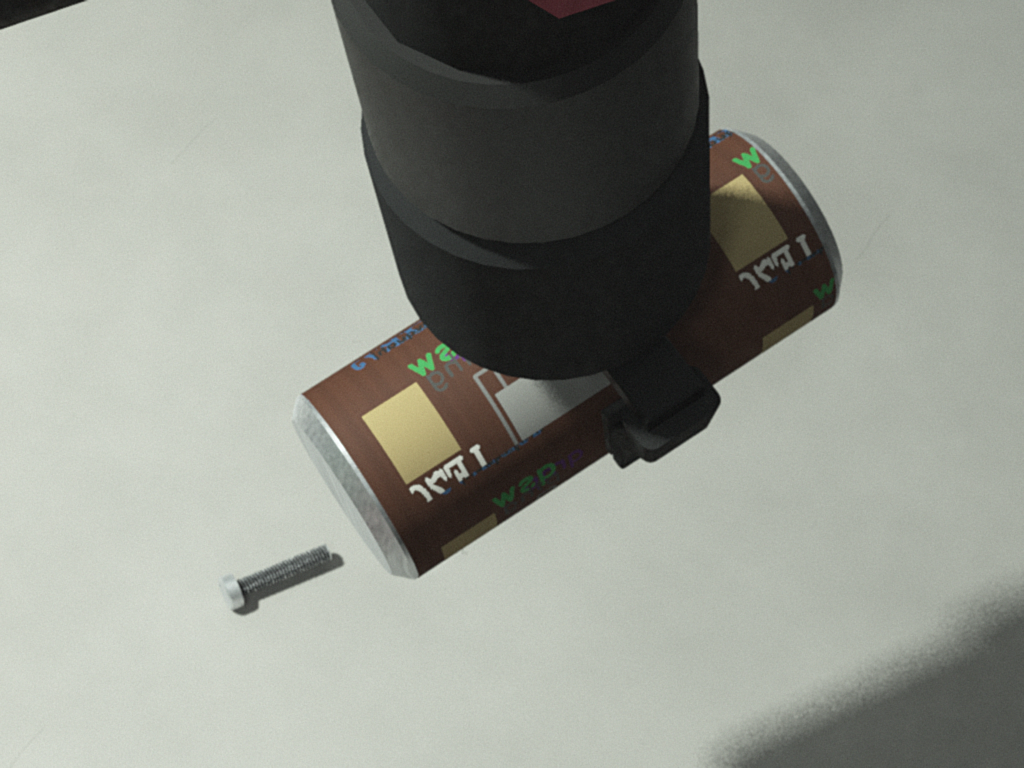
> Need depth of the bolt @ (269, 575) from the camera. Answer in m. Answer in a sentence.
The camera depth at the bolt @ (269, 575) is 0.743m.
> How far back from the lens is pixel (253, 145) in m? Answer in a sentence.
In camera coordinates, pixel (253, 145) has a depth of 0.855m.
> Tell me how far into the scene pixel (623, 225) sits, measured from the camera. Answer in m. Answer in a sentence.
In camera coordinates, pixel (623, 225) has a depth of 0.450m.
> What's the camera's distance to pixel (327, 594) in m? Answer in a sentence.
The z-distance from the camera to pixel (327, 594) is 0.749m.
> Along the viewing direction, how far away is pixel (232, 579) in m? Answer in a sentence.
The depth of pixel (232, 579) is 0.737m.
> Tell me how far into the scene pixel (454, 539) sits, measured from the camera. Answer in m. Answer in a sentence.
The camera sees pixel (454, 539) at a depth of 0.551m.
